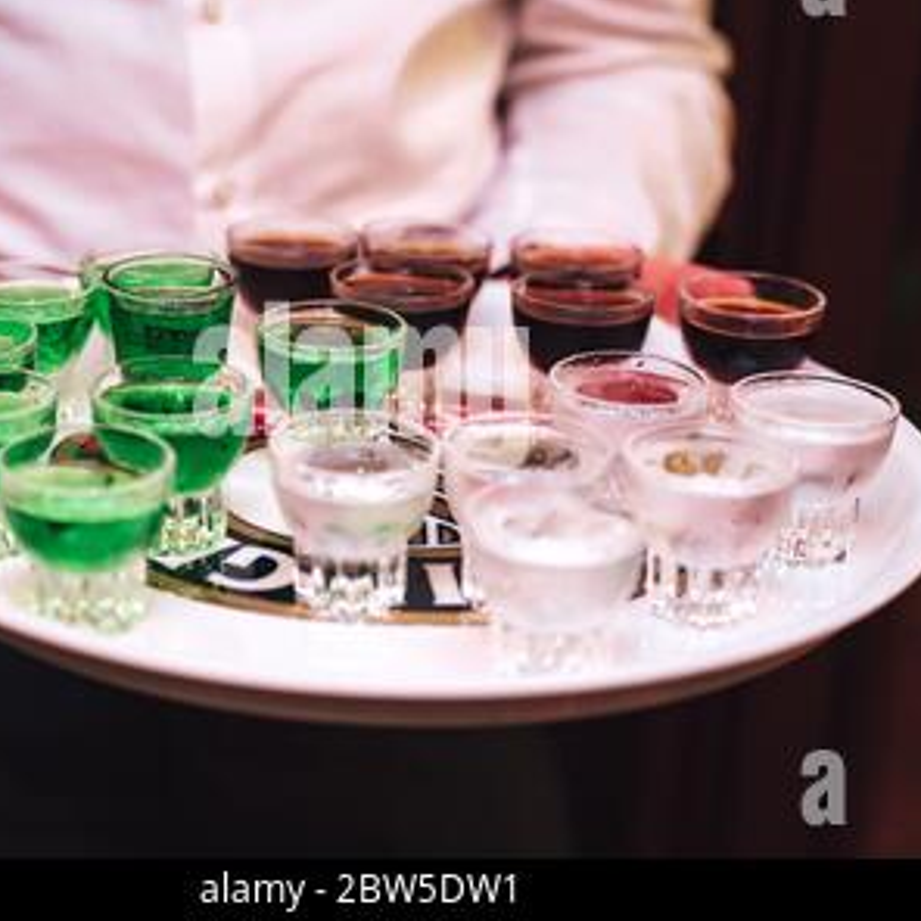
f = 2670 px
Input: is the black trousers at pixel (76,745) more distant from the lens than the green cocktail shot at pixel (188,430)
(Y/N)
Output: Y
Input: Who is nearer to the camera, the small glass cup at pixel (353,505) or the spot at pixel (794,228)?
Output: the small glass cup at pixel (353,505)
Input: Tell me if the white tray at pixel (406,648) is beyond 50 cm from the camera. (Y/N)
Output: Y
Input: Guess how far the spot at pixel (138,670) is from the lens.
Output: 76.3 cm
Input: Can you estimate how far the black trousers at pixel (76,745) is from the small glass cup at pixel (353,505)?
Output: 21.6 cm
